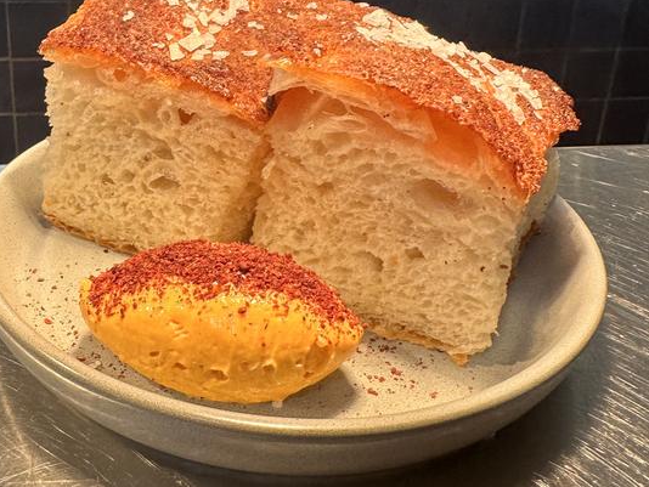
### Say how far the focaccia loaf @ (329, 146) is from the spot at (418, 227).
3.3 cm.

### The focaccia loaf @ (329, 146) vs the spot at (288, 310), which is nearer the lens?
The spot at (288, 310).

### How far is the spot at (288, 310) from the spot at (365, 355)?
5.0 cm.

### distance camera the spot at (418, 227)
35.6 cm.

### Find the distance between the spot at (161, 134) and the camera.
38.2 cm.

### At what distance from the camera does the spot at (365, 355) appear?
35.5 cm.

